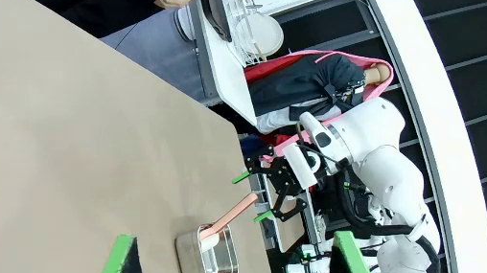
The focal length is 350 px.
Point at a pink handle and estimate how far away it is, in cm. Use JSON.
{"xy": [252, 197], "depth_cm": 65.7}
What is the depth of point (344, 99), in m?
2.00
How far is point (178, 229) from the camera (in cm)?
65.9
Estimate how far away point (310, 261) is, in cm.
220.3
